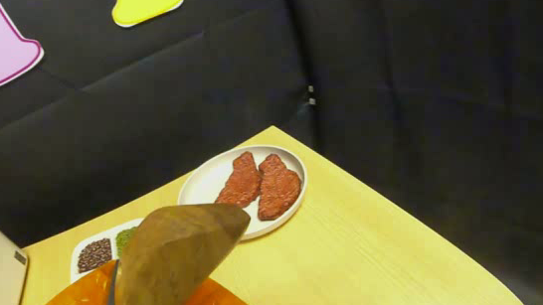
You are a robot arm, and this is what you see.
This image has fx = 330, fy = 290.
Camera distance of pixel (279, 297) in mm?

I'd estimate 351 millimetres.

Camera distance of pixel (225, 53) in mm?

I'd estimate 719 millimetres.

Camera distance of pixel (103, 166) in mm?

I'd estimate 611 millimetres.

Camera distance of pixel (122, 71) in mm?

I'd estimate 568 millimetres.

Camera distance of pixel (388, 50) in mm?

I'd estimate 710 millimetres.

